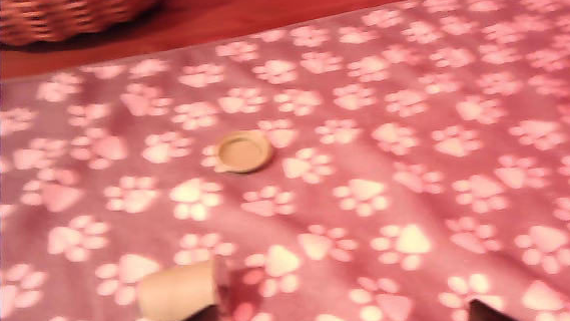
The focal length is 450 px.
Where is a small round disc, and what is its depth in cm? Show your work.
Position in the image: (243, 151)
Edges: (216, 151), (273, 151)
Apparent size = 273 - 216 = 57 px
Actual size ≈ 3.9 cm
Depth = focal length · actual size / apparent size = 450 · 3.9 / 57 = 30.8 cm
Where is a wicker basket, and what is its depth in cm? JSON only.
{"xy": [78, 0], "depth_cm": 36.7}
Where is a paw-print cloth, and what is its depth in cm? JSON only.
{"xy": [421, 151], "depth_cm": 32.1}
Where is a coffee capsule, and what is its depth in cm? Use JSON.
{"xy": [179, 290], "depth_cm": 21.5}
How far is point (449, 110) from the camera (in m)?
0.350
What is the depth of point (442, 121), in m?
0.342
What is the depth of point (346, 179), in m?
0.301
